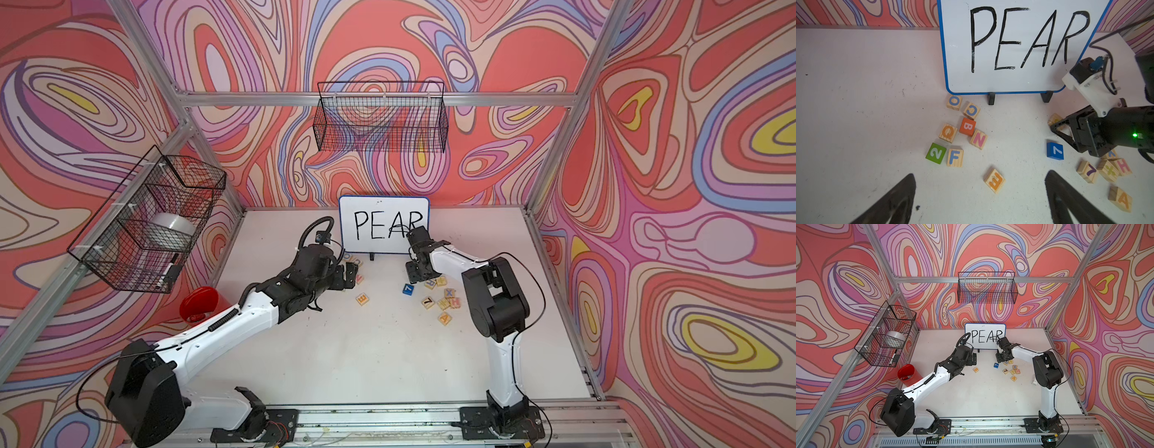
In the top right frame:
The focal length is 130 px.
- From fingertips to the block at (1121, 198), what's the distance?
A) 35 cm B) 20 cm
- A) 35 cm
